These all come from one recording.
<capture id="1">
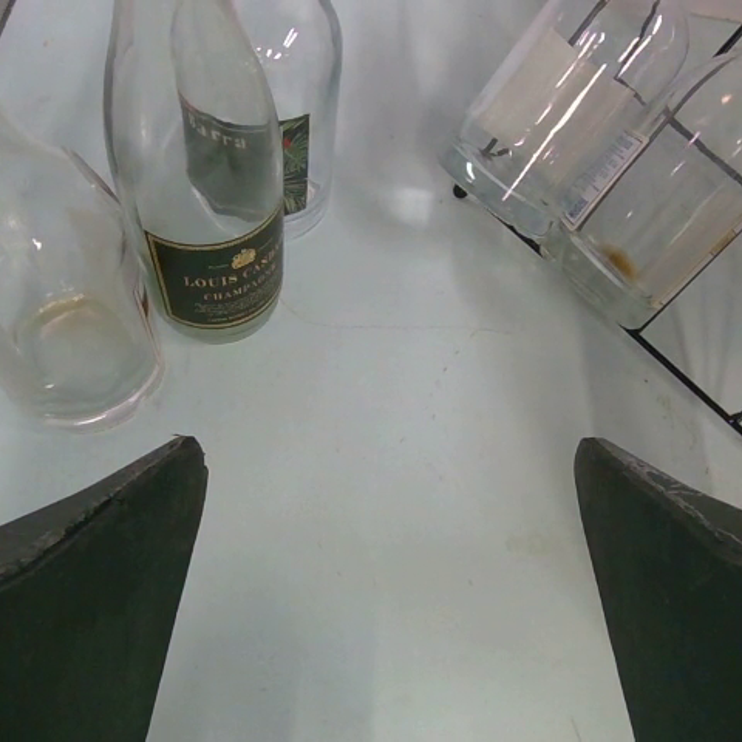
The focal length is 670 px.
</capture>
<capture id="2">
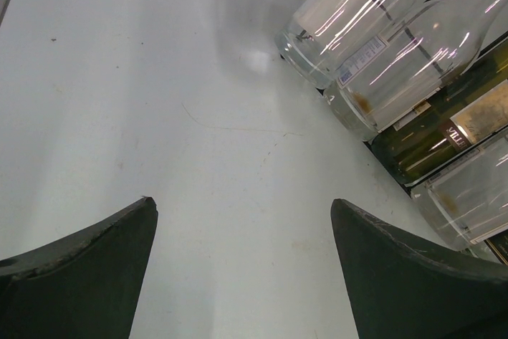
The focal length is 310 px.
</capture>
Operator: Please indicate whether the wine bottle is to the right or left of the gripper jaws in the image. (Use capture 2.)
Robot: right
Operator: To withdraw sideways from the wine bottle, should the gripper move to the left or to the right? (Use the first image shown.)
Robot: right
